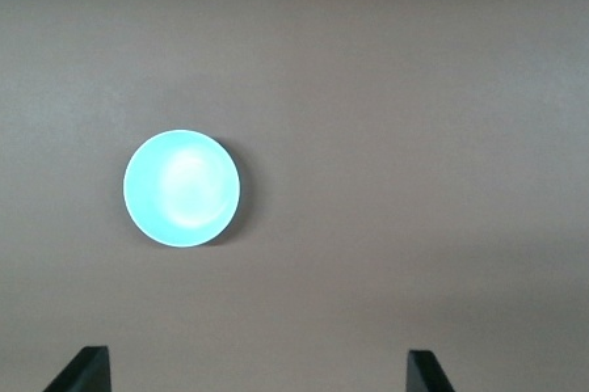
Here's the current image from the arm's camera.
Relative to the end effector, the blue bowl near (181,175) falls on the left.
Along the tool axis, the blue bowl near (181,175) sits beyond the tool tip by 40 centimeters.
